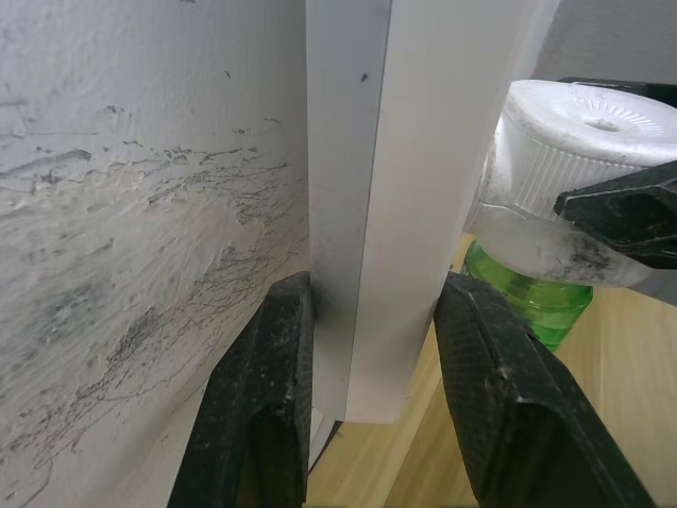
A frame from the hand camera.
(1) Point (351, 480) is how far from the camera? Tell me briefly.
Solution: Approximately 30.2 centimeters.
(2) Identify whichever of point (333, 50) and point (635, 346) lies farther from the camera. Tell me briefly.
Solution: Point (635, 346) is more distant.
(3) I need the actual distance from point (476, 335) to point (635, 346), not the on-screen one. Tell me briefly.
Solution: About 49.5 centimeters.
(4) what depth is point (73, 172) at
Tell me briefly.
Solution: It's about 7.5 centimeters away.
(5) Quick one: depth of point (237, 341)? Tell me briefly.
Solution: Roughly 7.3 centimeters from the viewpoint.
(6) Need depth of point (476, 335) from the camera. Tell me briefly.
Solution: Its depth is about 6.9 centimeters.
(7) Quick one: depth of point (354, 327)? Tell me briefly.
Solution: Roughly 9.1 centimeters from the viewpoint.
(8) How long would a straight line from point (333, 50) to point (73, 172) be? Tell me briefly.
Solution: Around 5.2 centimeters.
